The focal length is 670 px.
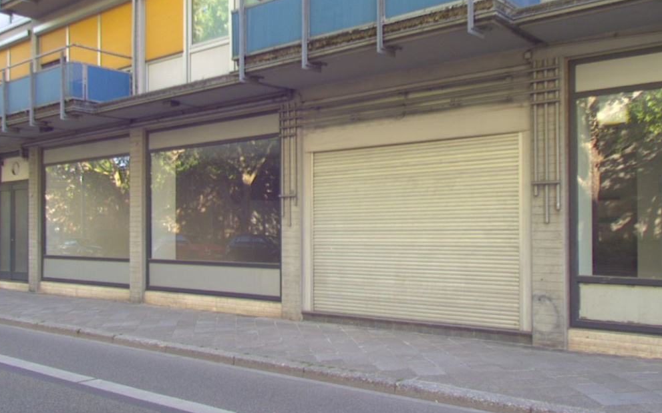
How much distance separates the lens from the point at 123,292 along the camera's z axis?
13194 millimetres

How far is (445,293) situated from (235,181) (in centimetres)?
1252

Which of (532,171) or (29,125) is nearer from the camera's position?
(532,171)

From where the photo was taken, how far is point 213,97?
10.9 metres

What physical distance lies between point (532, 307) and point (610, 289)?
909 millimetres

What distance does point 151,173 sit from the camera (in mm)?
12888

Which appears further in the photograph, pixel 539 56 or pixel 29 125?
pixel 29 125

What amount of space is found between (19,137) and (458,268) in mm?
10599

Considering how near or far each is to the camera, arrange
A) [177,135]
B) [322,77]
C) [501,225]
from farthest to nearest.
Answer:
1. [177,135]
2. [322,77]
3. [501,225]

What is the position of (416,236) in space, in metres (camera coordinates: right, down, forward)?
(1.16, 0.41, 9.34)

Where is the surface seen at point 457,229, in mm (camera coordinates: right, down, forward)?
(1659, 299, 8994)

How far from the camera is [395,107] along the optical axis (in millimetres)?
9549

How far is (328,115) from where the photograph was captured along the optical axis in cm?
1027

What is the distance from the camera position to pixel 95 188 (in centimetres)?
1648

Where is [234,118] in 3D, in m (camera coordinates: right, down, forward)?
(-1.69, -1.49, 11.49)

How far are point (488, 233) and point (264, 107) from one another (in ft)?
14.0

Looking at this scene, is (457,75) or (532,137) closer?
(532,137)

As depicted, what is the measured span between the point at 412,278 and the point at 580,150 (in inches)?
107

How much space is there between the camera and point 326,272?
10233 millimetres

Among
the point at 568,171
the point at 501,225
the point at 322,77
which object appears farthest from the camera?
the point at 322,77

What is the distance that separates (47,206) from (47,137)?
63.7 inches

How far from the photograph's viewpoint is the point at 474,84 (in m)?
8.88

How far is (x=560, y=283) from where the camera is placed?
26.5 ft
